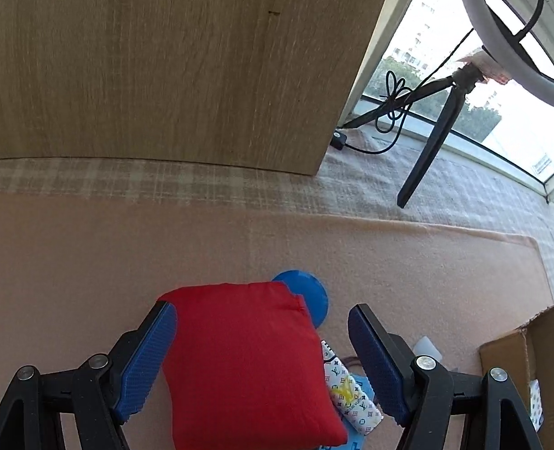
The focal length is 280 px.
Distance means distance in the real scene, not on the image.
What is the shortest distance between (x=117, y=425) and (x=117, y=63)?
0.738 feet

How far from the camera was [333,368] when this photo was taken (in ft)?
0.568

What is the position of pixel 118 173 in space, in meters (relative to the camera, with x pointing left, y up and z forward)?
(0.146, 0.048, 0.226)

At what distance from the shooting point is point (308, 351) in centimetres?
15.8

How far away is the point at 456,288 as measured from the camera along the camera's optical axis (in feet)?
0.873

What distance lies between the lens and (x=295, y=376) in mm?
144

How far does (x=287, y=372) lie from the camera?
14.3cm

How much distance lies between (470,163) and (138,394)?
1.983 feet

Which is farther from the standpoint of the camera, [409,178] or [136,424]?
[409,178]

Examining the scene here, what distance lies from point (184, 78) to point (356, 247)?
20.9cm

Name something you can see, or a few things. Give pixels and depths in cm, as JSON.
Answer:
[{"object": "red pouch", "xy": [248, 378], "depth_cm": 13.5}, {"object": "pink mat", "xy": [80, 260], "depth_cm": 17.7}]

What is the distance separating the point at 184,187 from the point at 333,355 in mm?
184

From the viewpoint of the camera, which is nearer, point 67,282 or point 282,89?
point 67,282

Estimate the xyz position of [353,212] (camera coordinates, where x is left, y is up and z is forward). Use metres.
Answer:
(-0.079, 0.013, 0.281)

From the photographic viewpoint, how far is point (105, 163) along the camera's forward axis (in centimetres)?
22.7

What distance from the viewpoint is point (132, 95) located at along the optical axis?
0.612ft

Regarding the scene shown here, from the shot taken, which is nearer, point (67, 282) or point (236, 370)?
point (236, 370)

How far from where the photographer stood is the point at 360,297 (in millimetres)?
228
